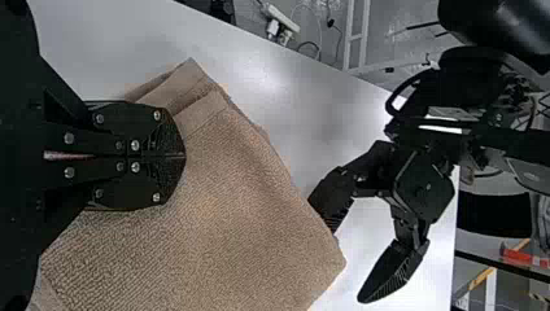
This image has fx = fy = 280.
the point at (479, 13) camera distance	256 millimeters
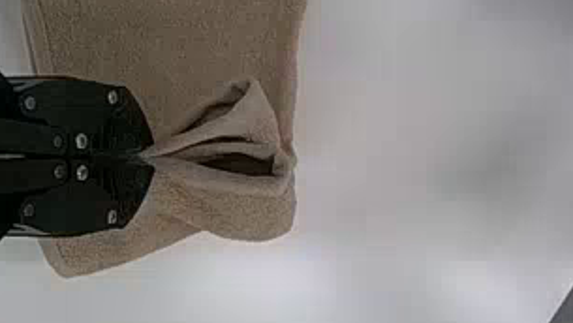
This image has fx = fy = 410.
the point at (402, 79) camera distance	366 millimeters
